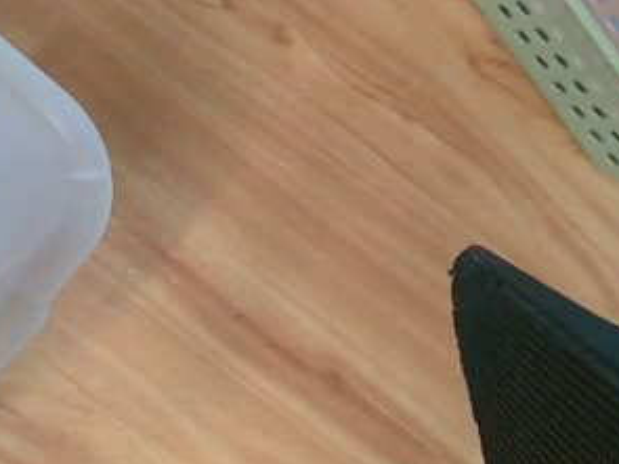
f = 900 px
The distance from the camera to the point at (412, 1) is 42.2 cm.
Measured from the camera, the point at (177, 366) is 40.5 cm away.
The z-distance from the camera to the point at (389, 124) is 42.6 cm.
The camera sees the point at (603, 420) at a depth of 9.7 cm.
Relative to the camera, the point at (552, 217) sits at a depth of 45.9 cm.
